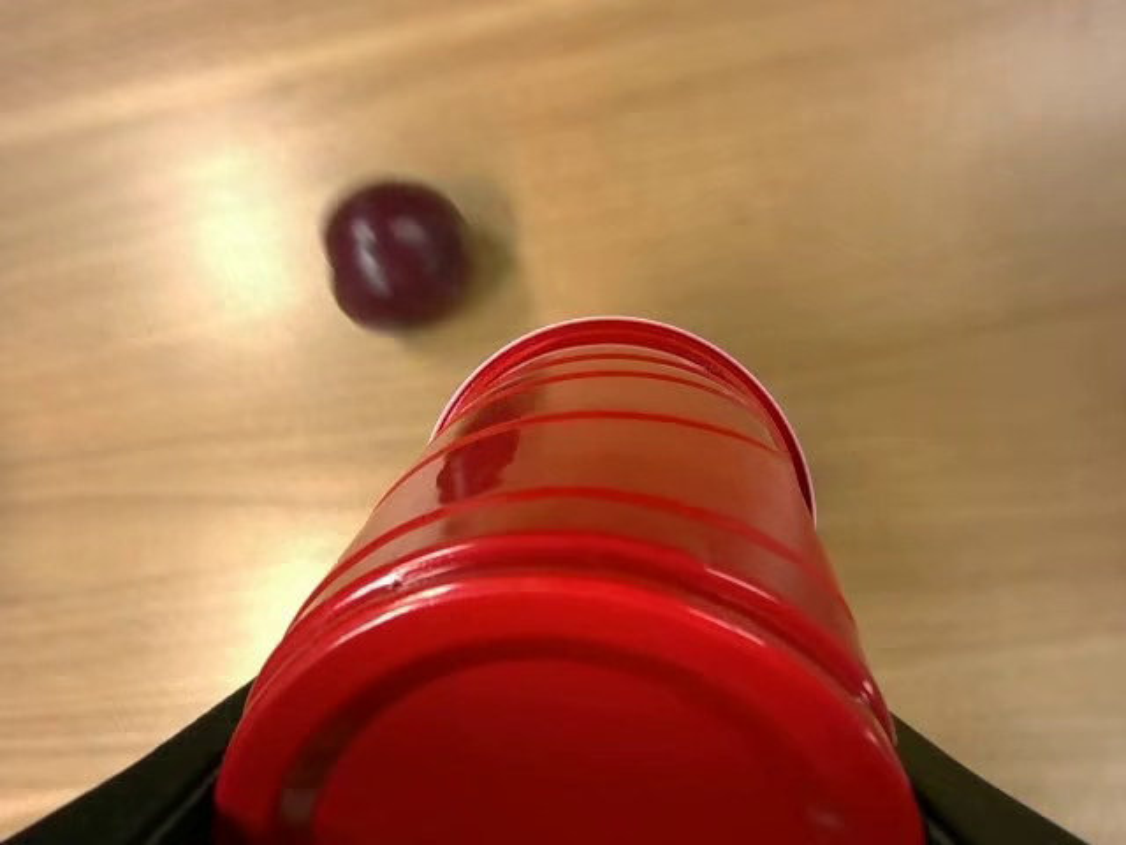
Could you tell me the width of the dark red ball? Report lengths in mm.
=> 46 millimetres or so.
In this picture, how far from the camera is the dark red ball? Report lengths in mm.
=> Maybe 221 millimetres.
